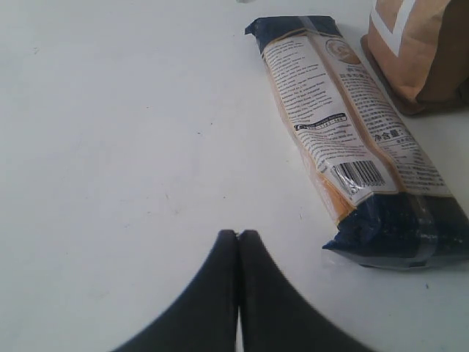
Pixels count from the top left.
Operator: Should the jaws be shifted right to match up with the noodle packet at (344, 125)? Write 1 for yes and 0 for no.
Robot: 1
Operator: Is the noodle packet at (344, 125) still farther away than 38 cm along the line the tool tip is pointing? Write 1 for yes and 0 for no.
Robot: 0
